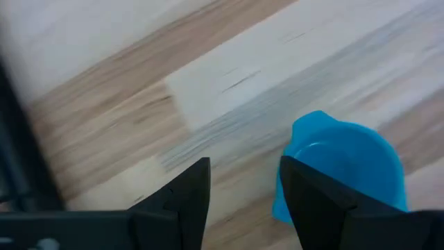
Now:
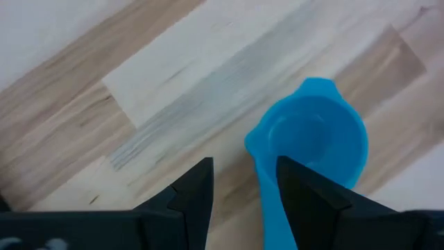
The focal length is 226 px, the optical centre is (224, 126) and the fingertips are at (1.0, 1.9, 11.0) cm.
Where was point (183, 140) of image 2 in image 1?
[237, 152]
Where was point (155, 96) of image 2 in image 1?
[213, 102]
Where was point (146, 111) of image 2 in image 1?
[202, 117]
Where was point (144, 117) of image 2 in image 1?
[200, 122]
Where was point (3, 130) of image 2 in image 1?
[66, 115]
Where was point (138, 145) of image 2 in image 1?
[191, 149]
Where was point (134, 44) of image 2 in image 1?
[200, 47]
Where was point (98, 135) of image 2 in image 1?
[153, 133]
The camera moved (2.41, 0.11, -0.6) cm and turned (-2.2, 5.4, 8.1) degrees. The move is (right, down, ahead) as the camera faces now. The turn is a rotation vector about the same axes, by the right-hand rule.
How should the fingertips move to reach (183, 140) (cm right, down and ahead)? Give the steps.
Match in image 1: (237, 152)
Lens distortion: small
Without the rotation = (237, 152) rotated by (2.2, -5.4, -8.1) degrees = (219, 143)
Parallax in x = 219 - 183 = 36 px
Pixels from centre = 219 - 224 = -5 px
Depth = (focal length × move right - pixels from centre × move ahead) / parallax = (226 × 2.41 - (-5) × (-0.6)) / 36 = (544.66 - 3) / 36 = 541.66 / 36 = 15.0 cm
Right of the camera = (x - centre x) × depth / focal length = (183 - 224) × 15.0 / 226 = -2.7 cm
Down from the camera = (y - centre y) × depth / focal length = (140 - 126) × 15.0 / 226 = 0.9 cm
Offset = (right, down, depth) - fingertips = (-2.7, 0.9, 15.0) - (1.0, 1.9, 11.0) = (-3.7, -1.0, 4.0) cm
Between the fingers? no
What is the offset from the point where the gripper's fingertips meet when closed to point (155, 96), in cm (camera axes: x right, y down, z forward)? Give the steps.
Match in image 1: (213, 102)
Lens distortion: small
Without the rotation = (213, 102) rotated by (2.2, -5.4, -8.1) degrees = (187, 96)
Parallax in x = 187 - 155 = 32 px
Pixels from centre = 187 - 224 = -37 px
Depth = (focal length × move right - pixels from centre × move ahead) / parallax = (226 × 2.41 - (-37) × (-0.6)) / 32 = (544.66 - 22.2) / 32 = 522.46 / 32 = 16.3 cm
Right of the camera = (x - centre x) × depth / focal length = (155 - 224) × 16.3 / 226 = -5.0 cm
Down from the camera = (y - centre y) × depth / focal length = (96 - 126) × 16.3 / 226 = -2.2 cm
Offset = (right, down, depth) - fingertips = (-5.0, -2.2, 16.3) - (1.0, 1.9, 11.0) = (-6.0, -4.1, 5.3) cm
Between the fingers? no
